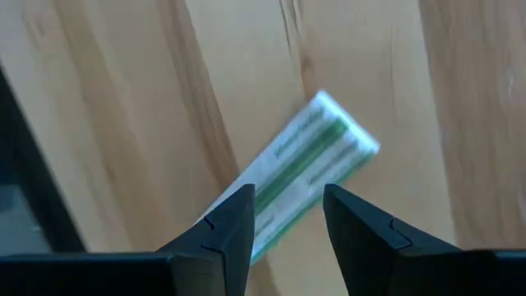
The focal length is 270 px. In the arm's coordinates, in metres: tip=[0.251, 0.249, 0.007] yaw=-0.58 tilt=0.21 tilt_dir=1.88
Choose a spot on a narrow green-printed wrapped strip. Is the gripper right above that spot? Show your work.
Narrow green-printed wrapped strip: at (308, 164)
Where the gripper would land: (296, 182)
Error right in the picture ≈ 0.005 m
Error up in the picture ≈ 0.008 m
Picture right, in the arm's axes = (cos(yaw), sin(yaw)) = (cos(-0.58), sin(-0.58)) = (0.836, -0.548)
Picture up, in the arm's axes = (-sin(yaw), cos(yaw)) = (0.548, 0.836)
Move = error right × picture right + error up × picture up = 0.005 × (0.836, -0.548) + 0.008 × (0.548, 0.836) = (0.009, 0.004) m
New position = tip + move = (0.251, 0.249) + (0.009, 0.004) = (0.260, 0.253) m
Distance to move = √(0.009² + 0.004²) = 0.010 m
Lined up (within 0.02 m)? 0.010 < 0.02, so yes
